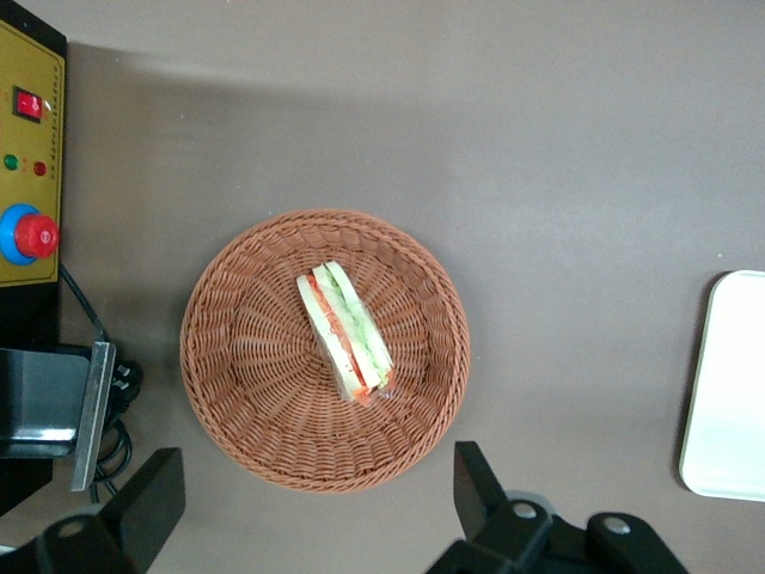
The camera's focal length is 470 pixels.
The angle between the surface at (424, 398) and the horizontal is 57°.
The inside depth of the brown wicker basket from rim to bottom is 5 centimetres.
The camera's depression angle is 86°.
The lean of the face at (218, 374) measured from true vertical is 27°.
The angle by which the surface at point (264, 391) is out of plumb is 86°.
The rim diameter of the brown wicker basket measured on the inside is 27 centimetres.
